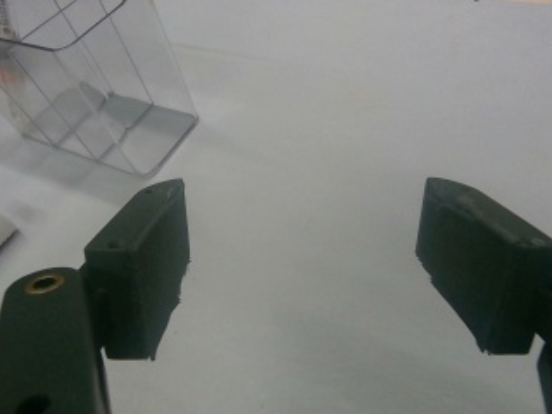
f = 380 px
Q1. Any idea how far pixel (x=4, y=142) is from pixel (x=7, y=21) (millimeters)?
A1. 91 millimeters

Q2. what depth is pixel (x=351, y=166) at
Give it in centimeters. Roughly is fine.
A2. 21 centimeters

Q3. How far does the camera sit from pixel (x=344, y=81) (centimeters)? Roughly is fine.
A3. 25 centimeters

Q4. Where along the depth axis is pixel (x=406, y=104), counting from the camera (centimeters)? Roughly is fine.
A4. 23 centimeters

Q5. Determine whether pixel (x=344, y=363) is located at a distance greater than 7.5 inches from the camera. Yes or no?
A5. no

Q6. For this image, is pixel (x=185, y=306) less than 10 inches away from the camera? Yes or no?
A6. yes

